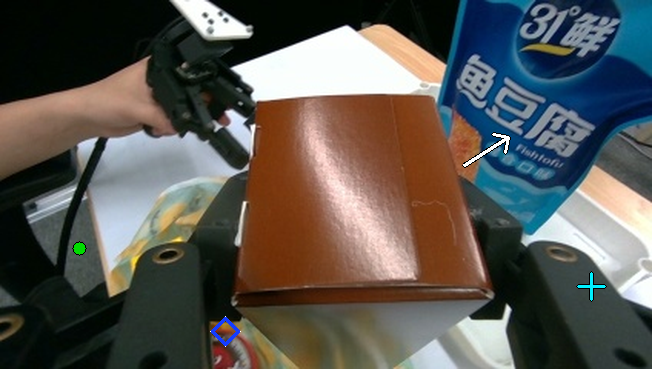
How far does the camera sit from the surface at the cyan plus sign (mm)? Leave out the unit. 60
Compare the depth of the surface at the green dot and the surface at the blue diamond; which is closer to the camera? surface at the blue diamond
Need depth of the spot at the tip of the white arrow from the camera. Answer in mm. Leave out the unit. 293
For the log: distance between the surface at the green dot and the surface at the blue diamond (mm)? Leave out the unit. 1279
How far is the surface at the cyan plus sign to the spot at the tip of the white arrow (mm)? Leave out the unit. 265
